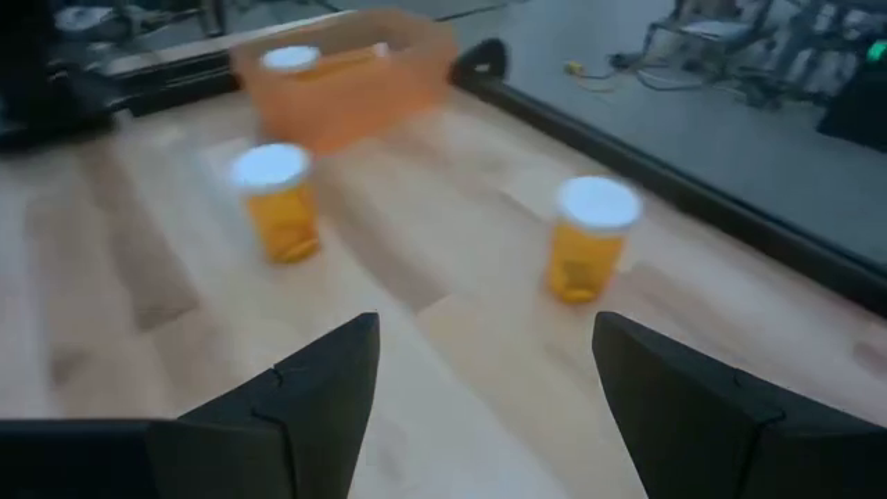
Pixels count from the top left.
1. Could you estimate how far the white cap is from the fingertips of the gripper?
357mm
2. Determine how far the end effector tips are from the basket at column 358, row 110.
335mm
